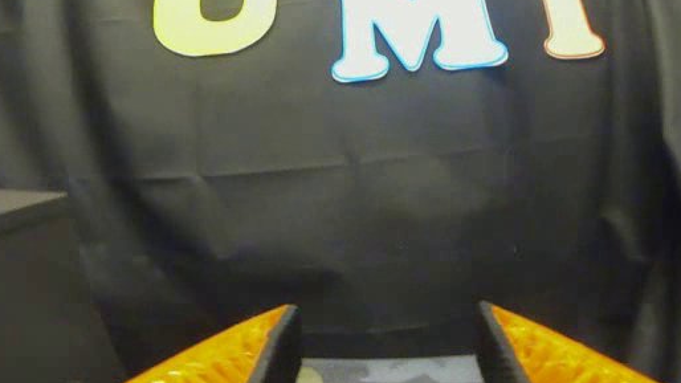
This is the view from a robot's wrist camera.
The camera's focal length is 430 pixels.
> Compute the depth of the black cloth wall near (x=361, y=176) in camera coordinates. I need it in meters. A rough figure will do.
Estimated at 0.82 meters.
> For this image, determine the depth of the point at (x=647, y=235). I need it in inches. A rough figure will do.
Roughly 32 inches from the viewpoint.
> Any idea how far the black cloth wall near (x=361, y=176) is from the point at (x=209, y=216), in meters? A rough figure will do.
It comes to 0.32 meters.
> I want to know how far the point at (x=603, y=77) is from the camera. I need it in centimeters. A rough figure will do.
That's 82 centimeters.
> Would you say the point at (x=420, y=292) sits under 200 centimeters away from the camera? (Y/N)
Y
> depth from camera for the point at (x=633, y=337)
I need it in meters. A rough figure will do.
Maybe 0.78 meters.
